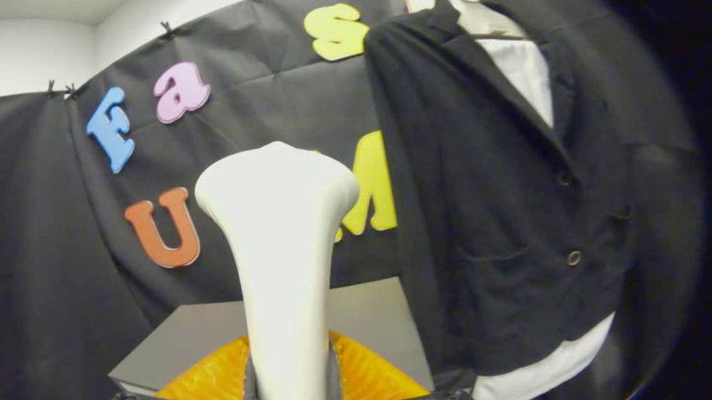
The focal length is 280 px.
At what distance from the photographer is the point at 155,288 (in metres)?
0.741

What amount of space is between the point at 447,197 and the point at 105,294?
110.0cm

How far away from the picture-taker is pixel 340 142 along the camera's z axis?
73.4 cm

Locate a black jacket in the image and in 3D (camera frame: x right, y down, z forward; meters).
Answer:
(505, 209), at (0.180, 0.008, 0.297)

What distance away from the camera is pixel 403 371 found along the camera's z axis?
27.3 cm

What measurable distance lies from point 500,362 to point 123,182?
3.707 feet

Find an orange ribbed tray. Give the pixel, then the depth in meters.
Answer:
[206,377], 0.072 meters

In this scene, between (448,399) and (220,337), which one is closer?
(448,399)

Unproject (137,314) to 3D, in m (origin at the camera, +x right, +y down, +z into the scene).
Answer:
(-0.825, 0.505, 0.740)

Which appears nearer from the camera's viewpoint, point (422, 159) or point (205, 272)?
point (422, 159)

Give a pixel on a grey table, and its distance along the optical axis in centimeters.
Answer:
[176, 339], 38.6 centimeters

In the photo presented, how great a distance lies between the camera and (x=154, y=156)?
0.687 metres

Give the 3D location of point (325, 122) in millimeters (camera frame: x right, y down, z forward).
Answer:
(-75, -243, 727)

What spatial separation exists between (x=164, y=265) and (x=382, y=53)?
0.939m

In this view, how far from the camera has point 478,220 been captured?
0.306m

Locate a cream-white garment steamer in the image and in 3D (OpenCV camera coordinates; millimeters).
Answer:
(282, 269), at (-31, 34, 111)

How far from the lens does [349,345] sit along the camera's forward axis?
0.379 feet

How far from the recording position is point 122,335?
0.625m

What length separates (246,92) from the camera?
2.276 feet

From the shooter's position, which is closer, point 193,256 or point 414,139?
point 414,139

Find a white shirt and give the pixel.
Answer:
(526,71)

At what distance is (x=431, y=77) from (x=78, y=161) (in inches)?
45.04
